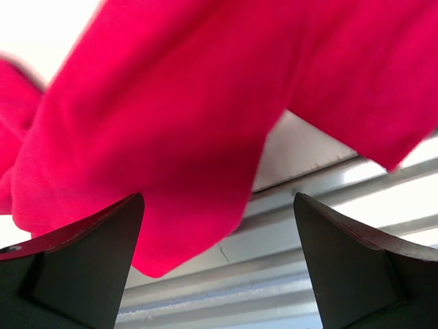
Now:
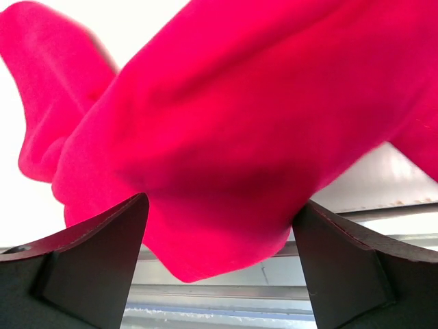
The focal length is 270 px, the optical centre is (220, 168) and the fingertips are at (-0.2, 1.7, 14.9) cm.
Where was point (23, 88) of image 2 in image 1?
out of view
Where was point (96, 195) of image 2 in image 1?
[54, 214]
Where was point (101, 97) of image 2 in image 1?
[35, 119]
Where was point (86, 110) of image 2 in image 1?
[24, 136]
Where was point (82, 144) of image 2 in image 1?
[27, 169]
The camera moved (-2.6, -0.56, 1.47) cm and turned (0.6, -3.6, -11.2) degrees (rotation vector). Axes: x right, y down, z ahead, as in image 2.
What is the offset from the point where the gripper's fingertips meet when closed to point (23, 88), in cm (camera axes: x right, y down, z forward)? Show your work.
In image 1: out of view, so can't triangulate
Estimated depth ≈ 20.9 cm
Right of the camera ≈ -15.5 cm
Down from the camera ≈ -6.3 cm
Offset = (right, down, depth) − fingertips = (-15.5, -6.3, 20.9) − (-0.2, 1.7, 14.9) = (-15.3, -8.0, 6.0) cm
Between the fingers? no
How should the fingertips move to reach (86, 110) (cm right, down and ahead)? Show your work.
In image 1: (24, 136)
Lens distortion: small
With the camera's turn undone = (24, 136) rotated by (-0.6, 3.6, 11.2) degrees = (58, 106)
Parallax in x = 58 − 86 = -28 px
Pixels from centre = 58 − 220 = -162 px
Depth = (focal length × move right − pixels from centre × move ahead) / parallax = (270 × (-2.6) − (-162) × 1.47) / (-28) = (-702 − (-238.14)) / (-28) = -463.86 / (-28) = 16.6 cm
Right of the camera ≈ -8.4 cm
Down from the camera ≈ -3.6 cm
Offset = (right, down, depth) − fingertips = (-8.4, -3.6, 16.6) − (-0.2, 1.7, 14.9) = (-8.2, -5.3, 1.7) cm
Between the fingers? no
